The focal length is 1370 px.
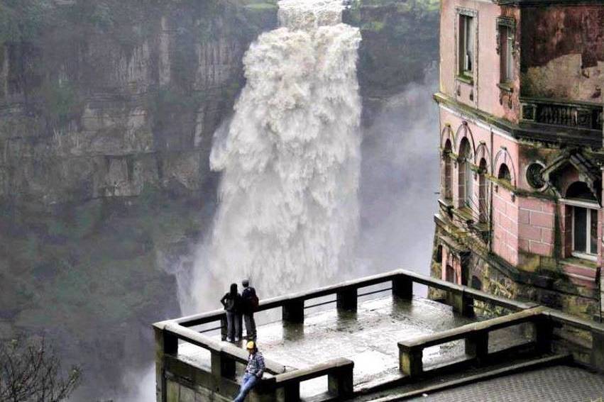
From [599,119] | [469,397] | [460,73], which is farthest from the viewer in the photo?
[460,73]

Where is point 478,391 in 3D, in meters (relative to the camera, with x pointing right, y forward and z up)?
(3.77, 29.31, -4.07)

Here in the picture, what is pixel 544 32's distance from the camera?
1451 inches

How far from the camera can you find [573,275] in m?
36.5

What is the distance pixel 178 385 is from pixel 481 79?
14.9m

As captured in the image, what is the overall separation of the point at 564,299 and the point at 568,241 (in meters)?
1.56

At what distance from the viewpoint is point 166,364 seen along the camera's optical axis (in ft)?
103

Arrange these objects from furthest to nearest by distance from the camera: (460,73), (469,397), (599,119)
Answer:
(460,73) > (599,119) > (469,397)

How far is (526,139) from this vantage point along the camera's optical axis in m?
37.1

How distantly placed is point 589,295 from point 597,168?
3.47 meters

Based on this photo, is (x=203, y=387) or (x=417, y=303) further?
(x=417, y=303)

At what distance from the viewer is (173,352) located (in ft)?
103

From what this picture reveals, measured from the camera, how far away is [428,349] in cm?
3203

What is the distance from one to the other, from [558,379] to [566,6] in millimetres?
11016

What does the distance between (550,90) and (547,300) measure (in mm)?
5669

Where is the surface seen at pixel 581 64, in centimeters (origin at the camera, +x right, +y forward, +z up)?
(736, 3619, 359)

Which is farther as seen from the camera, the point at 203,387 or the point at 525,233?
the point at 525,233

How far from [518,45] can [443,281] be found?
274 inches

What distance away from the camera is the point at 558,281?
36781 mm

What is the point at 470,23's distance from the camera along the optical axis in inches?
1687

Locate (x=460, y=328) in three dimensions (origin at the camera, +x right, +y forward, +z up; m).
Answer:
(3.53, 30.67, -2.85)

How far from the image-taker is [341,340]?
107 feet
